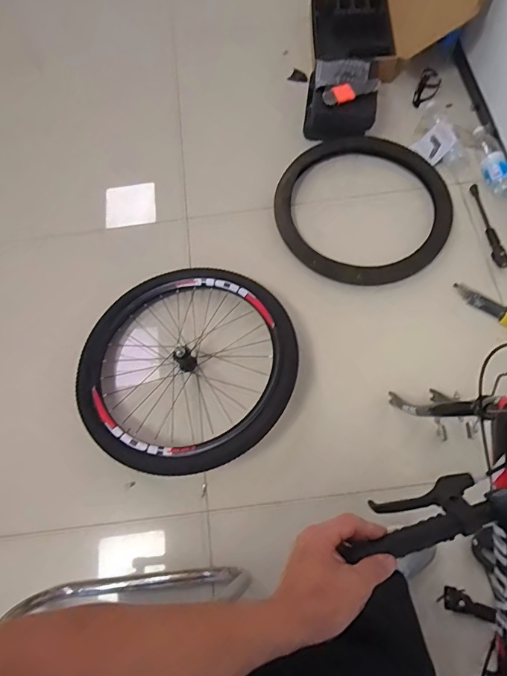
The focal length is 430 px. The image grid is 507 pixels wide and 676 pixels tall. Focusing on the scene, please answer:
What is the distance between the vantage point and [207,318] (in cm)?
110.3

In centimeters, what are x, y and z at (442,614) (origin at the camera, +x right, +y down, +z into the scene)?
(38.9, 56.8, 87.6)

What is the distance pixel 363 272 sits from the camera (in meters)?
1.13

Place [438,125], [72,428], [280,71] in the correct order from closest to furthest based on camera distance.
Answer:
[72,428] → [438,125] → [280,71]

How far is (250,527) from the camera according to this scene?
97.4cm

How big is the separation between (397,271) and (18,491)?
1.05 meters

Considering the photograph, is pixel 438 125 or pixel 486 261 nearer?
pixel 486 261

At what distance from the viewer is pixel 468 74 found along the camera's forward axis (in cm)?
134.2

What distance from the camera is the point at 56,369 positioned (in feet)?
3.16

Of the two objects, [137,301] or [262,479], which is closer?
[262,479]

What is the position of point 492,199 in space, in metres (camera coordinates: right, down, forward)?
(0.674, -0.390, 1.201)

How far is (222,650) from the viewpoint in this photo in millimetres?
353

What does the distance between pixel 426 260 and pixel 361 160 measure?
36.7 cm

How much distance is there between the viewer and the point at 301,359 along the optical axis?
1.01 m

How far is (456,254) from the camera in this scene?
3.761 feet

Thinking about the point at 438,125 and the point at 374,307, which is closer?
the point at 374,307

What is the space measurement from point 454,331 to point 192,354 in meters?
0.65

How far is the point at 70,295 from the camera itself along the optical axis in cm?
108.9

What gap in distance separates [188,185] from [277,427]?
75.8 centimetres

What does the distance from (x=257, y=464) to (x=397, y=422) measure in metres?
0.34

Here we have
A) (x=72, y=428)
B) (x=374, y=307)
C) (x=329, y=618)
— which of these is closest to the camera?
(x=329, y=618)

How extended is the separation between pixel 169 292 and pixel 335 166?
616mm

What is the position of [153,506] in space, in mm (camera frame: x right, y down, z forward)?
(-231, 387, 979)
